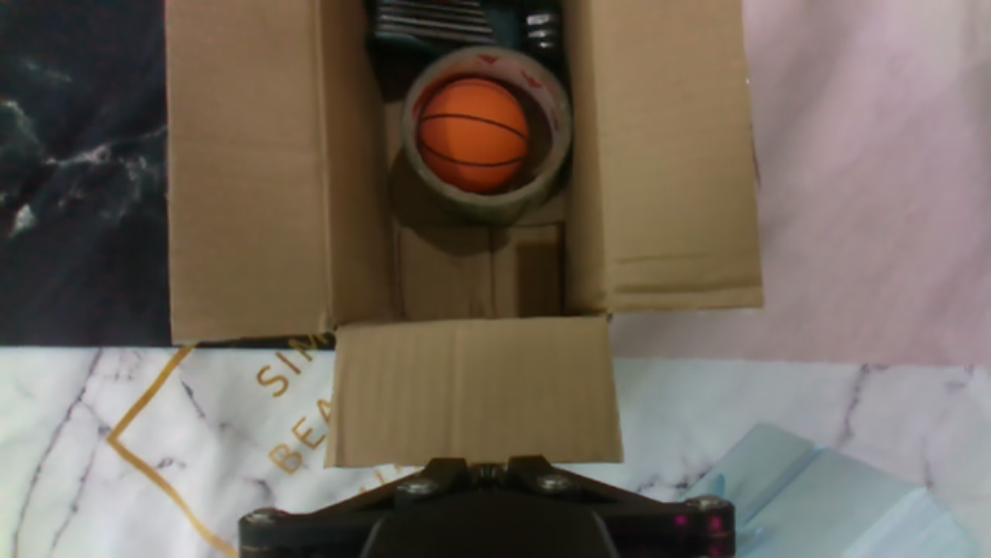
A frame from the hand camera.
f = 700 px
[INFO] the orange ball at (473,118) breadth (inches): 2
